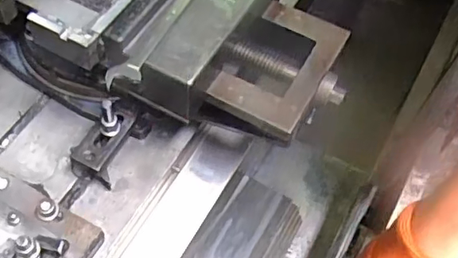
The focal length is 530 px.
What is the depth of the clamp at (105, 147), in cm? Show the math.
Edge pixels: (131, 105), (82, 177)
True size: about 13.2 cm
Apparent size = sqrt((131 - 82)^2 + (177 - 105)^2) = 87 px
Depth = focal length * true size / apparent size = 530 * 13.2 / 87 = 80.4 cm
